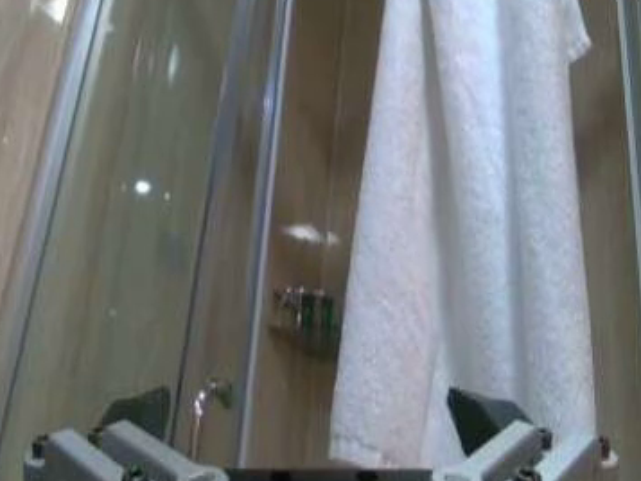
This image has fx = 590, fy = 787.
Operator: Measure how much further back point (x=609, y=363) is relative to point (x=458, y=155). Answer in meters. Answer in JSON.
Robot: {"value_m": 0.63}
Operator: Between point (x=45, y=207) and point (x=139, y=51), what's closest to the camera? Answer in JSON.
Robot: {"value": "point (x=45, y=207)"}
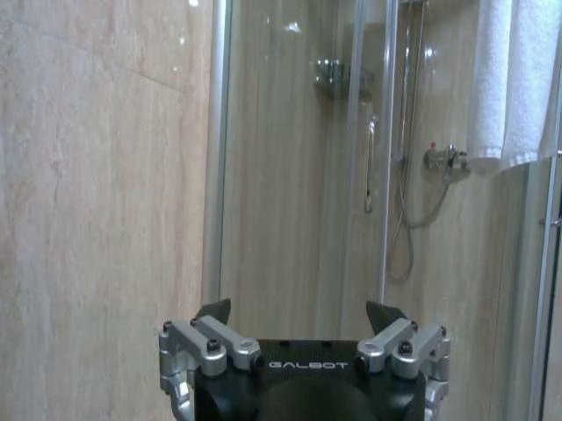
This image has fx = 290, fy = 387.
Operator: Measure how much further back point (x=473, y=223) is relative to point (x=120, y=83). Answer in meters. Answer in JSON.
Robot: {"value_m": 0.63}
Operator: Between point (x=40, y=86) and point (x=500, y=383), what's closest to the camera? Answer in JSON.
Robot: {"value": "point (x=40, y=86)"}
